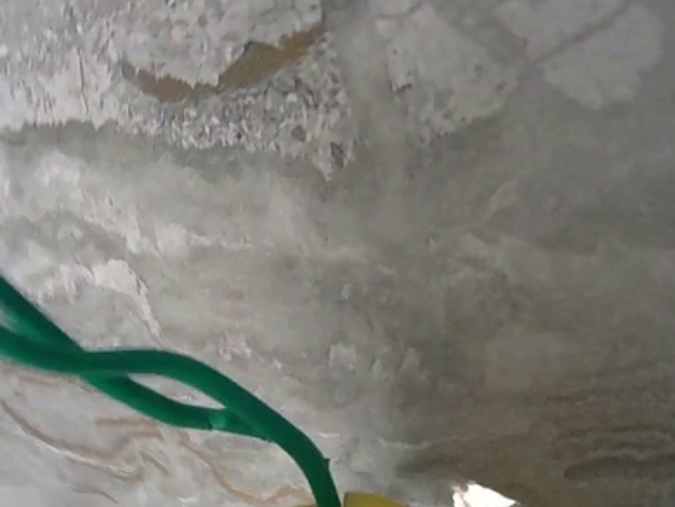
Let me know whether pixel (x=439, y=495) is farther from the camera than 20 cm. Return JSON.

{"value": false}

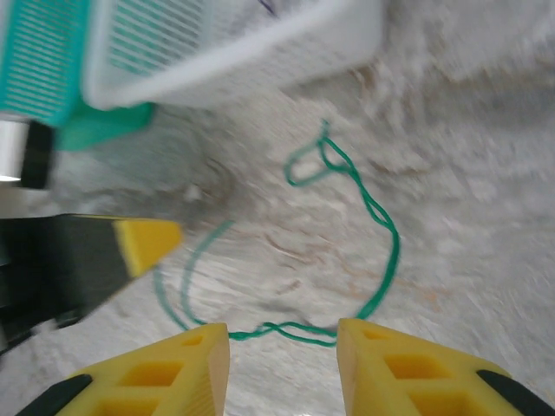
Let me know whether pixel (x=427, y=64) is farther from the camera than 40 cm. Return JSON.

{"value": false}

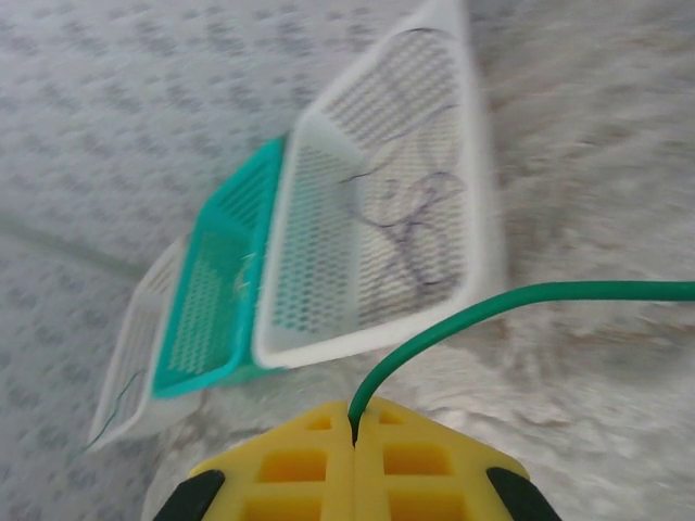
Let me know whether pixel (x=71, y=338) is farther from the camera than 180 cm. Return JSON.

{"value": false}

